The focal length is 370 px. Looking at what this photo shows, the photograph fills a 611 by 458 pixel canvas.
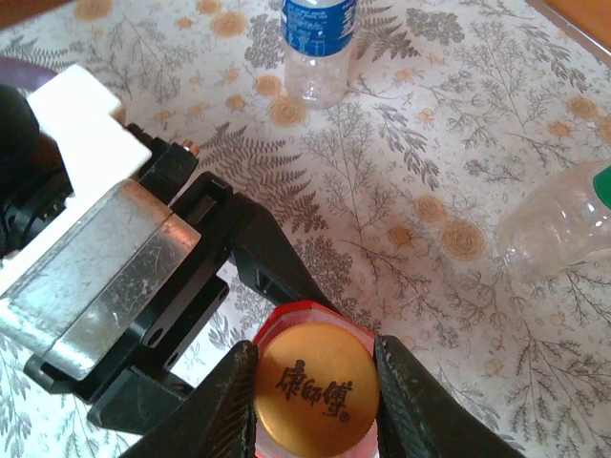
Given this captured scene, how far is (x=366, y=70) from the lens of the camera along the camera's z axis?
1.327 feet

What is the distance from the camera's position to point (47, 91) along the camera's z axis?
0.091m

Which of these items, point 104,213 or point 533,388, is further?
point 533,388

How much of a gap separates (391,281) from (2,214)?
263 mm

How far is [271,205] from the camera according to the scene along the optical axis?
0.348 m

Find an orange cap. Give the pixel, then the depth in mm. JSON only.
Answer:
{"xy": [315, 385], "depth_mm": 84}

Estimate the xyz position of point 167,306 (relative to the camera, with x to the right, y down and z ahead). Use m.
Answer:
(-0.053, 0.028, 0.140)

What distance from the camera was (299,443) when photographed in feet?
0.262

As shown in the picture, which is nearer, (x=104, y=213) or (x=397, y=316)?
(x=104, y=213)

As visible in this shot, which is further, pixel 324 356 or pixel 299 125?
pixel 299 125

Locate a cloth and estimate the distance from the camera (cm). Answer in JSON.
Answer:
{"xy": [401, 172], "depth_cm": 35.7}

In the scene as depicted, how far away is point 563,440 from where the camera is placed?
27.0 centimetres

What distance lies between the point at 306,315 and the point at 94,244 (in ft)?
0.263

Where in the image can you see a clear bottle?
(558, 224)

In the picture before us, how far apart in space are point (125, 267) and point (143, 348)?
77 mm

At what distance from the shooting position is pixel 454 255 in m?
0.325

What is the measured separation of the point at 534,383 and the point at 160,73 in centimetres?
46.6

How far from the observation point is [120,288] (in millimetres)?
82

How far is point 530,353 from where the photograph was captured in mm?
293

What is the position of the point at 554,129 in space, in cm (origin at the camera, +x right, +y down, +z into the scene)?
(24.8, -10.4, 37.0)
